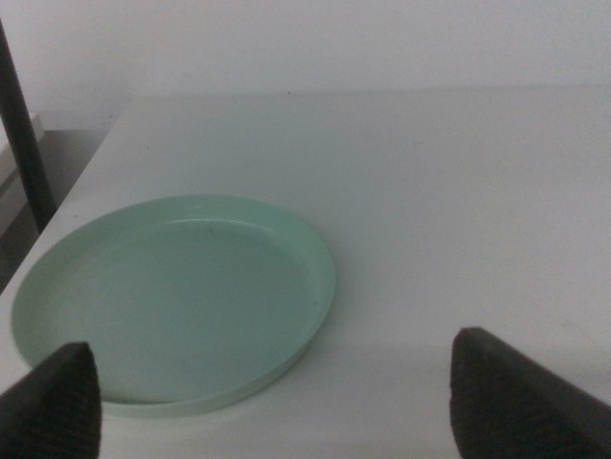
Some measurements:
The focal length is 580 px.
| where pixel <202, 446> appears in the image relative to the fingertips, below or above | Below |
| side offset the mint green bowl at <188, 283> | Left: 2 inches |
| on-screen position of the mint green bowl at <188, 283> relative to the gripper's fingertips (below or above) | Above |
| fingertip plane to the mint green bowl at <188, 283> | 9 inches |
